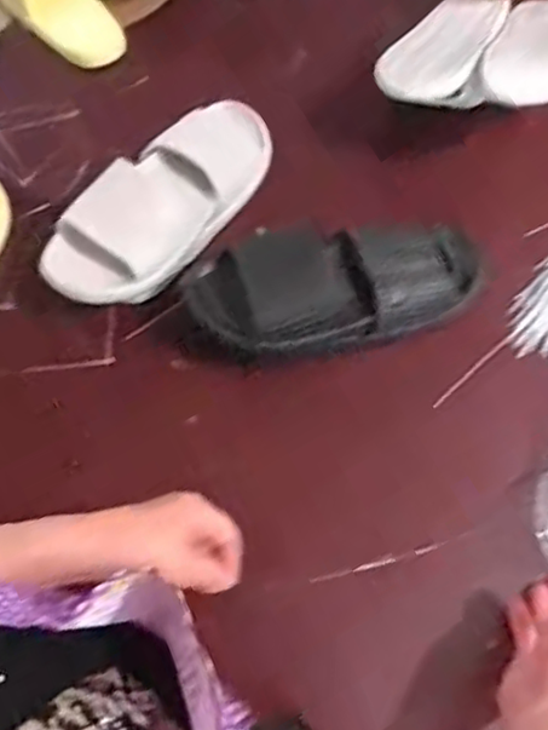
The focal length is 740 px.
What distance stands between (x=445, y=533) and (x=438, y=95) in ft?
1.408

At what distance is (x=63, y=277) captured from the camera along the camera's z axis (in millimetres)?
706

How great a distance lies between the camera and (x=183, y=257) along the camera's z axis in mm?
735

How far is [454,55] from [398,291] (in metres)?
0.269

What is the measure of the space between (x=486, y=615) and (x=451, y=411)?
0.579ft

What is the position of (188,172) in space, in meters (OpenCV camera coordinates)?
(-0.088, -0.200, 0.743)

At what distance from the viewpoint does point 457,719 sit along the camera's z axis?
2.116 ft

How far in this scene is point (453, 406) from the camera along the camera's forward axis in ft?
2.427

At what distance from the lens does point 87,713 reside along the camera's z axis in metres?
0.310

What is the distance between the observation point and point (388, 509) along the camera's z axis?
0.725 m

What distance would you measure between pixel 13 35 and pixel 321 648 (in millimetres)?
776

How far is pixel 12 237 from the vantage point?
2.603 ft

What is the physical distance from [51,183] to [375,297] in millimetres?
445

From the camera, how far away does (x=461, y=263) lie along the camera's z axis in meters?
0.735

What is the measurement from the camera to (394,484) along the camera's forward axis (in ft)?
2.397

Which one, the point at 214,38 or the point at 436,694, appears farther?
the point at 214,38

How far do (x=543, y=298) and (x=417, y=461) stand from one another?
0.697 ft

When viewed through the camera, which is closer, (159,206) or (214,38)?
(159,206)

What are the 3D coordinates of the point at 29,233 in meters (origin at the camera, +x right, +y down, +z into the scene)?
(-0.266, -0.146, 0.788)

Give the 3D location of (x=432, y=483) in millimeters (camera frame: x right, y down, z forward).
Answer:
(146, 103, 723)

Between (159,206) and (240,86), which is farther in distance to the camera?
(240,86)
